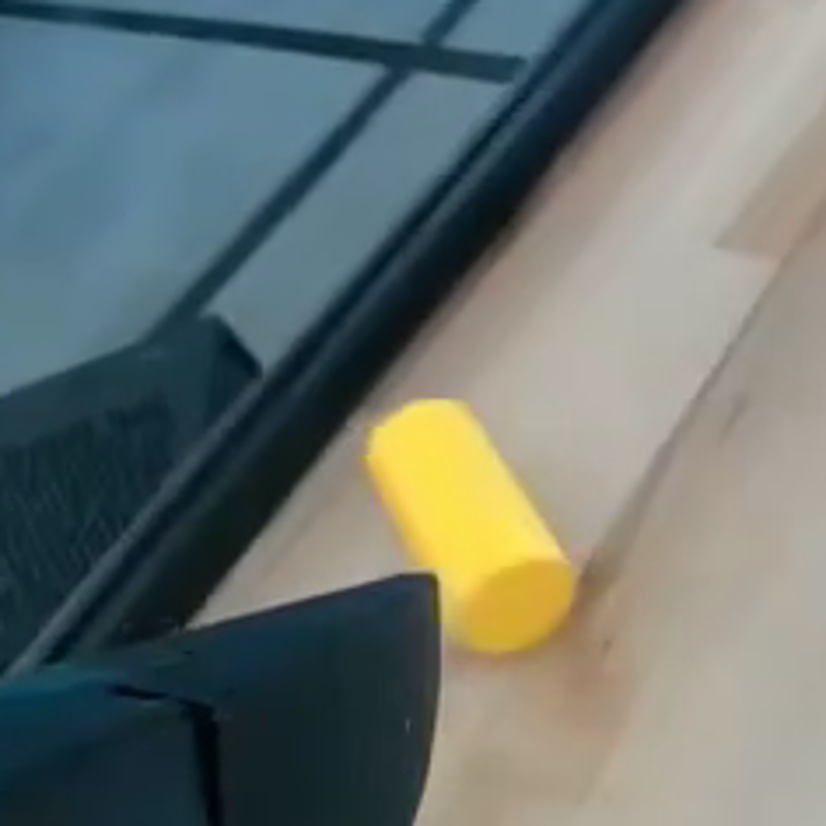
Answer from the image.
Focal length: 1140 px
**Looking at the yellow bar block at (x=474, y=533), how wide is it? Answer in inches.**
1.2 inches

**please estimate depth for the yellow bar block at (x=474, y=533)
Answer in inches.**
10.2 inches

